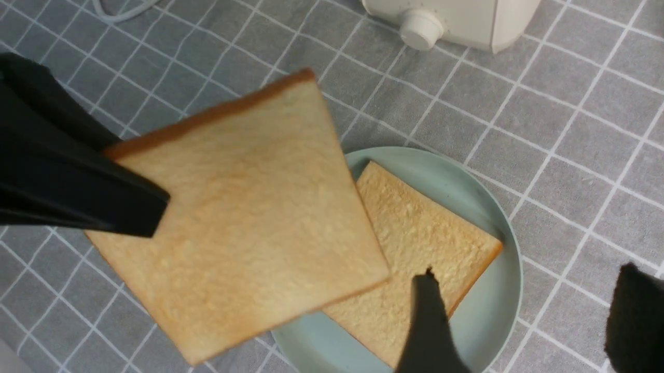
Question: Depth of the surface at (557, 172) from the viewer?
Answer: ~13.5 in

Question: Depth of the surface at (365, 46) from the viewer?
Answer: ~16.2 in

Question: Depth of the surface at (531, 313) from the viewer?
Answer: ~12.7 in

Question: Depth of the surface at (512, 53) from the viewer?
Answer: ~14.8 in

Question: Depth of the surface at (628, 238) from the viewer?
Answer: ~12.6 in

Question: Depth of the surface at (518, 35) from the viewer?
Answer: ~13.7 in

